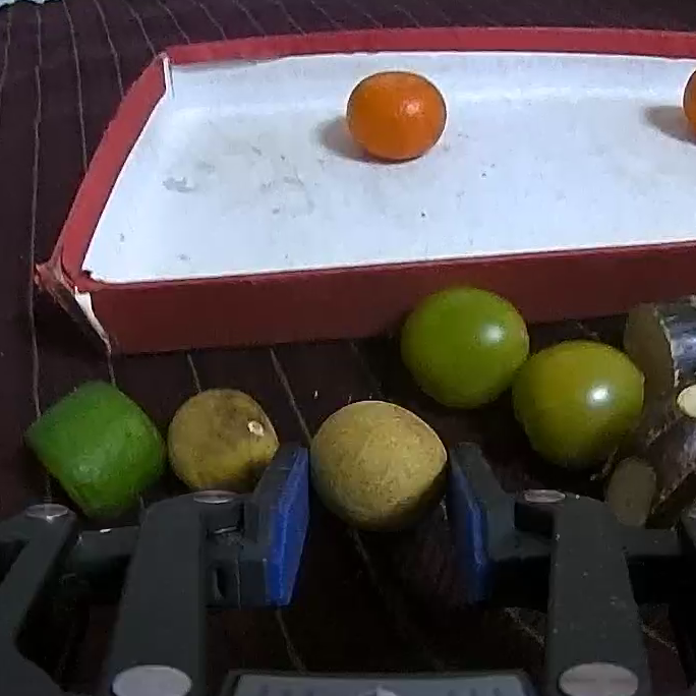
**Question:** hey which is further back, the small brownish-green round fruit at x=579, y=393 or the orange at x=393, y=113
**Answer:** the orange

